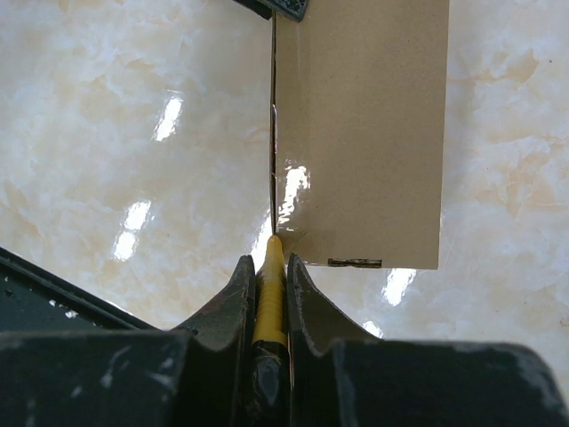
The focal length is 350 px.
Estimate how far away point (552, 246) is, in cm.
23.0
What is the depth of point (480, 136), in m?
0.228
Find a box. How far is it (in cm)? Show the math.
Location: (360, 73)
Opposite edges: (273, 129), (443, 134)
Size in the image = sqrt((443 - 273)^2 + (134 - 129)^2) = 170 px
True size ≈ 9.3 cm
Distance from the camera = focal length * true size / size in the image = 350 * 9.3 / 170 = 19.1 cm
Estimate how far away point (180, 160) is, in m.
0.257
